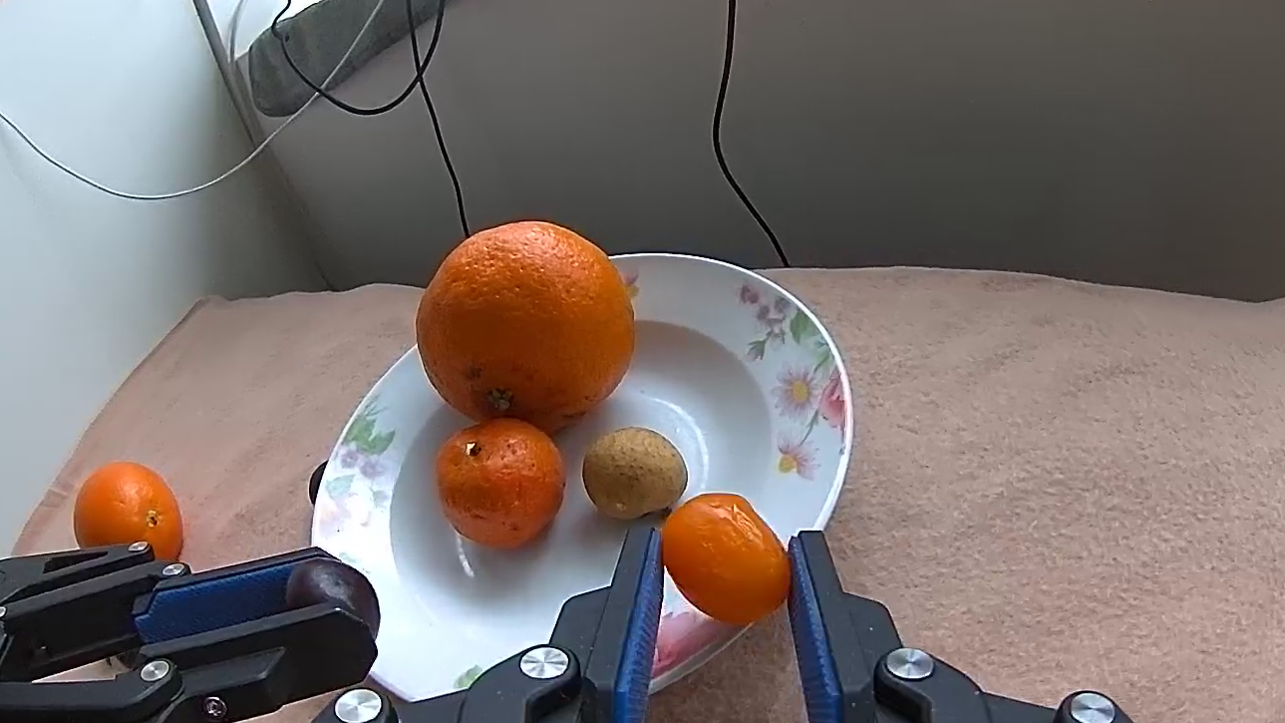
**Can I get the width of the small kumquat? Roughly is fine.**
22 millimeters

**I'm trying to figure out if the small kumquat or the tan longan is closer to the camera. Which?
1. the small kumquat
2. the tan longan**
1

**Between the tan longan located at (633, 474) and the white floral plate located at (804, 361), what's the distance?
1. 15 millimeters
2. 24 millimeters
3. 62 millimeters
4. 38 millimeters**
3

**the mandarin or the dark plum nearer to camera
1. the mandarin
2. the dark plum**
2

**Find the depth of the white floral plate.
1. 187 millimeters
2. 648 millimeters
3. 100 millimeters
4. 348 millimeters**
1

